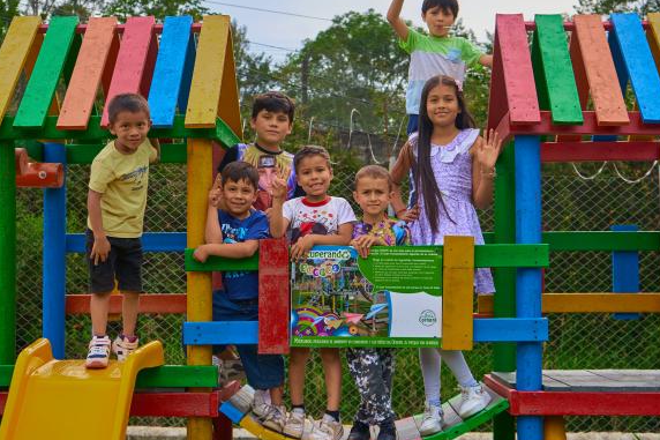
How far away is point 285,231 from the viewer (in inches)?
173

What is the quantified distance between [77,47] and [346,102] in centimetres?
2160

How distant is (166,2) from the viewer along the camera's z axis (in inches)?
668

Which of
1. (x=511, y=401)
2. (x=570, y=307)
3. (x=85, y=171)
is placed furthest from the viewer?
(x=85, y=171)

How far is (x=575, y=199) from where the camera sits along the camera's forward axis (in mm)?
7839

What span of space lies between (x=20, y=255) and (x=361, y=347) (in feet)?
17.2

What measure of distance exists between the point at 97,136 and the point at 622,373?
3.15 metres

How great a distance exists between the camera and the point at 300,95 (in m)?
22.5

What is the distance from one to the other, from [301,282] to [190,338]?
23.7 inches

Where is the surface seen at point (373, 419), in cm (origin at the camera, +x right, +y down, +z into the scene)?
(22, 100, 428)

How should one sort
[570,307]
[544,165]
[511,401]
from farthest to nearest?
[544,165] → [570,307] → [511,401]

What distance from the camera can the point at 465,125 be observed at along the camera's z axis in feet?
15.4

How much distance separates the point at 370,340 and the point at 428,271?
0.43 meters

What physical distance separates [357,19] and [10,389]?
41393mm

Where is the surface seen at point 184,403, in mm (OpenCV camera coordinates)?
(-708, 890, 4170)

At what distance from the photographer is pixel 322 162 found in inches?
174

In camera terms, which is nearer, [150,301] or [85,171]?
[150,301]

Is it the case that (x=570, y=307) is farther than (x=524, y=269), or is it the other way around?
(x=570, y=307)

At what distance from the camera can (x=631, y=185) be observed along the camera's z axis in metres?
7.77

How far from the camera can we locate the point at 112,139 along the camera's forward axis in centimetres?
432

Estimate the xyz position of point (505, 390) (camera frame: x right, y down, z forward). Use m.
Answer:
(0.87, 0.85, 4.21)

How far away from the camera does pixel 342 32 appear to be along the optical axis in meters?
43.9

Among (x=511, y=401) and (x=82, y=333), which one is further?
(x=82, y=333)
